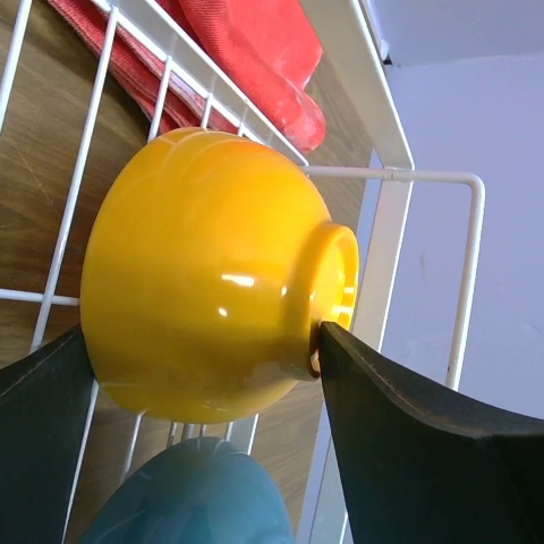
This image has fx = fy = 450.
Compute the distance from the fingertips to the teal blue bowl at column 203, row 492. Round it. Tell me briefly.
6 cm.
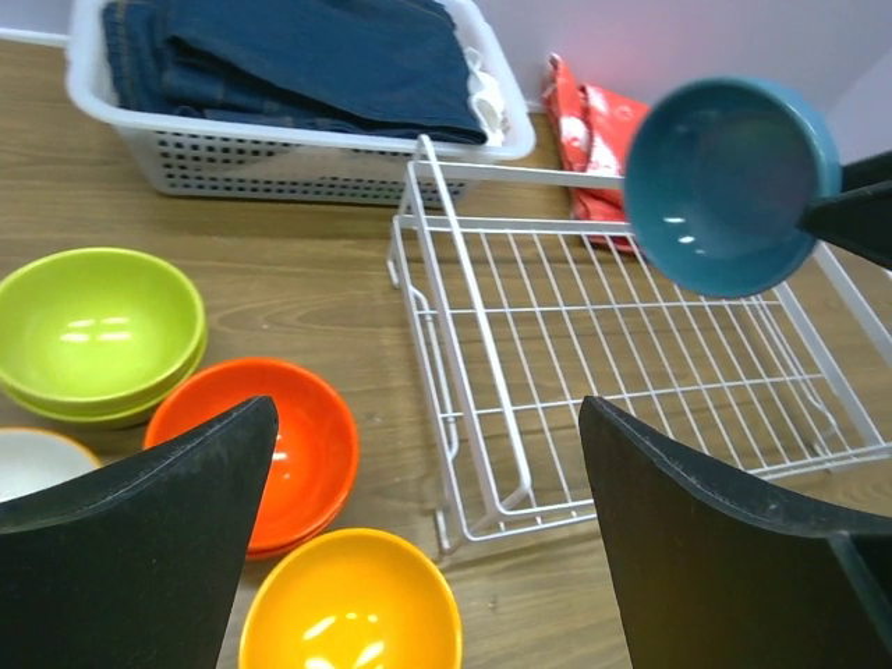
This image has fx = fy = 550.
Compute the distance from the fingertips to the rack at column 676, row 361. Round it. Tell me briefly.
44 cm.
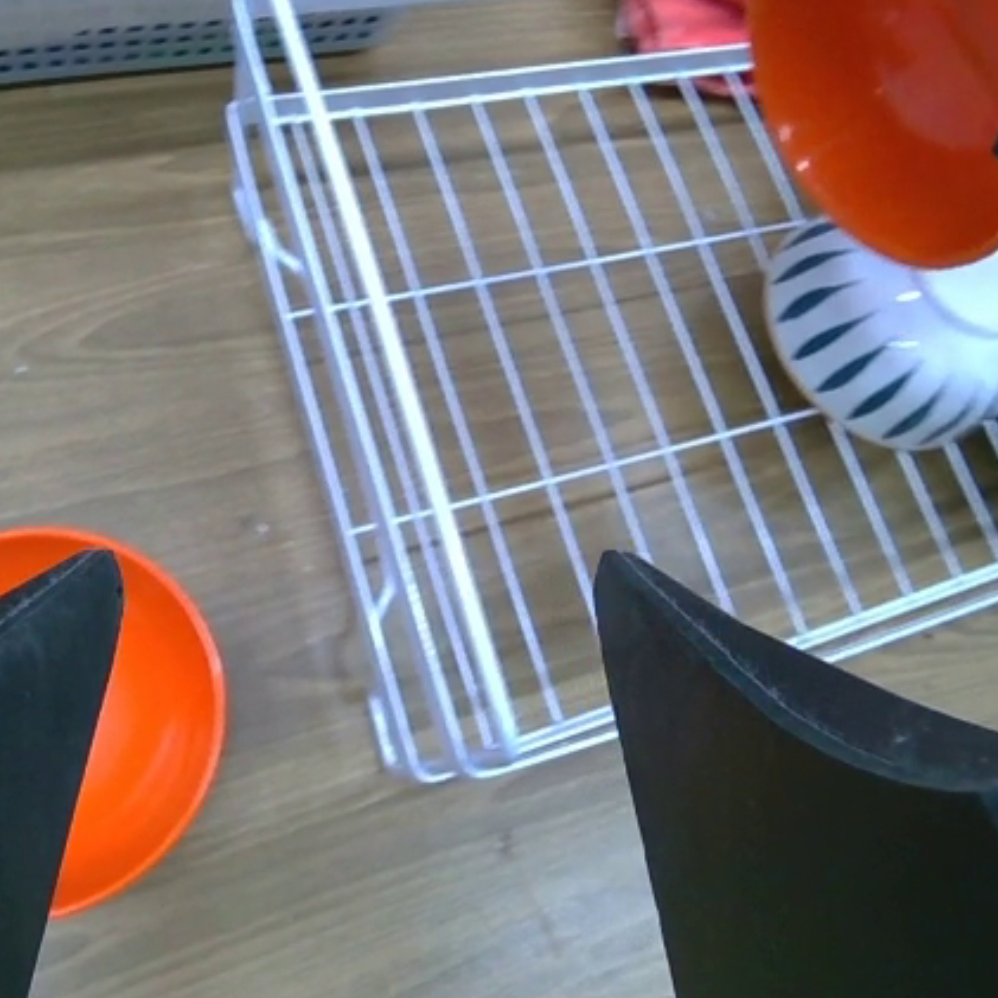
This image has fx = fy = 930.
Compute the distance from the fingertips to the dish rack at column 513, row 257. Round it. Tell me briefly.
31 cm.
